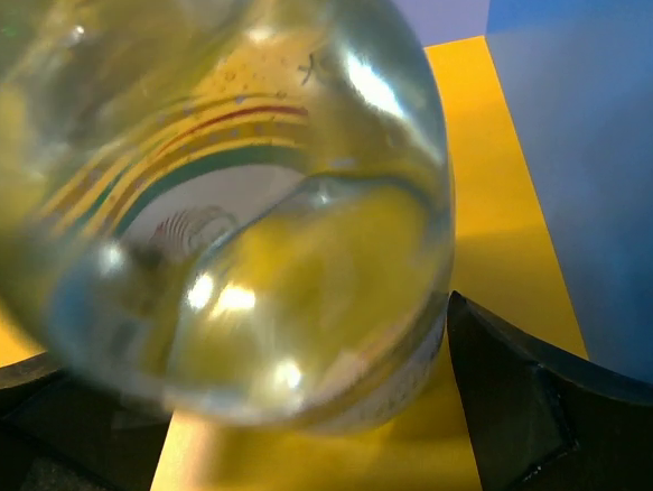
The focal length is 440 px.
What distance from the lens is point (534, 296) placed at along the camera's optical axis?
5.41 inches

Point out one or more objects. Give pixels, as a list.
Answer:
- pale yellowish glass bottle [226, 186]

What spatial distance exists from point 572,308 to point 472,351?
0.039 meters

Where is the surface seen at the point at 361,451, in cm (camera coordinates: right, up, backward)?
(1.0, -6.1, -13.0)

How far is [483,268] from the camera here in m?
0.146

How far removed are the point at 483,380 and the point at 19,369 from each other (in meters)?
0.104

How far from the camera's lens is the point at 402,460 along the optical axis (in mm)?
127

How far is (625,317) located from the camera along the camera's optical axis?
10.8 centimetres

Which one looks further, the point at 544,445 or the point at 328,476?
the point at 328,476

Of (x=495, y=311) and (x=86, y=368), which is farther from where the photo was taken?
(x=495, y=311)

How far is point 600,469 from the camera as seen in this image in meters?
0.062

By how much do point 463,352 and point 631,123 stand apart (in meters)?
0.073

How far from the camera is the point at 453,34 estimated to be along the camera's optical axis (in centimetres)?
19.3

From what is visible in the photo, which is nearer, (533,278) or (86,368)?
(86,368)

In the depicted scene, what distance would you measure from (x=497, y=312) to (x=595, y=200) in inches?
1.72

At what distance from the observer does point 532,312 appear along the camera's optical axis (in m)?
0.135

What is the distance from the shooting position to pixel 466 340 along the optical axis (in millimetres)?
128

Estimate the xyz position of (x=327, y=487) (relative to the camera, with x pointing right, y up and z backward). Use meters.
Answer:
(0.000, -0.071, -0.128)
